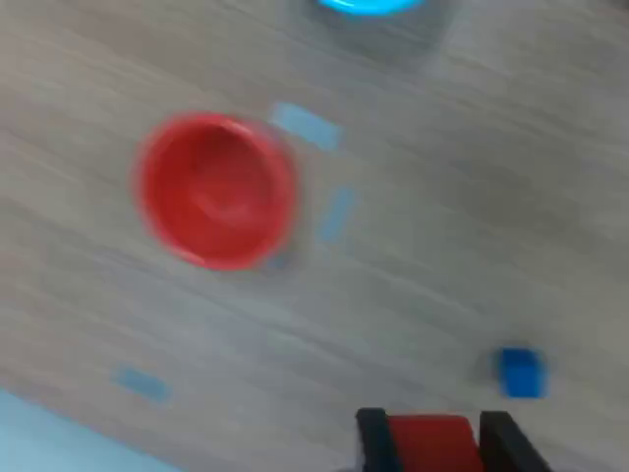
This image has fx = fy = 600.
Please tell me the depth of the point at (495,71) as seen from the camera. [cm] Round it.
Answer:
It's roughly 38 cm from the lens.
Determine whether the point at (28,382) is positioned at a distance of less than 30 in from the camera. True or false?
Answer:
True.
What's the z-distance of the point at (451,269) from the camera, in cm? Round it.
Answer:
43 cm from the camera.
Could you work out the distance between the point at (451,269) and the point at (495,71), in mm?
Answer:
About 136 mm apart.
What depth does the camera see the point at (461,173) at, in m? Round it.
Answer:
About 0.40 m from the camera.
